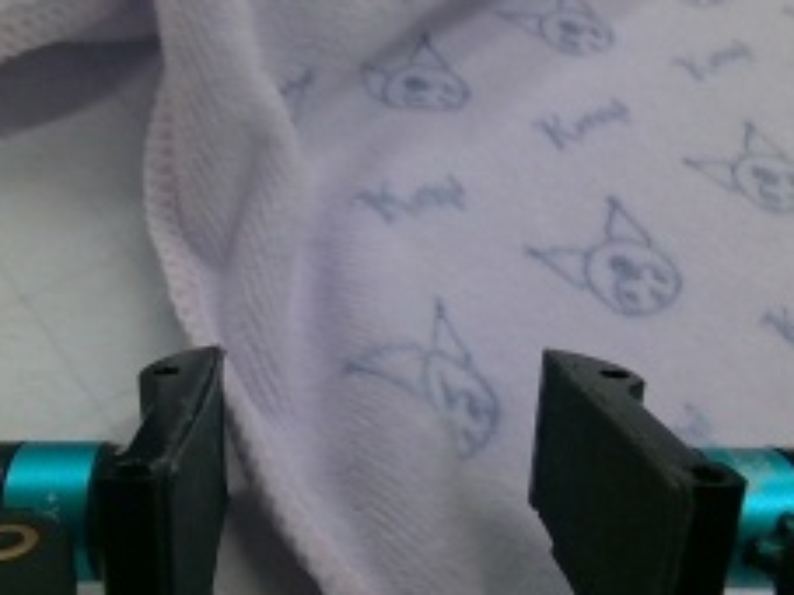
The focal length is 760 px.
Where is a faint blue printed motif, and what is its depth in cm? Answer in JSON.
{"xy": [435, 372], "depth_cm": 10.9}
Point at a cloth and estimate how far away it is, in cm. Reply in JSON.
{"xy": [676, 166], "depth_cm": 16.9}
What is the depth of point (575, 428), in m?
0.087
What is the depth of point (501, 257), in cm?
13.6
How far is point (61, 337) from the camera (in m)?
0.120
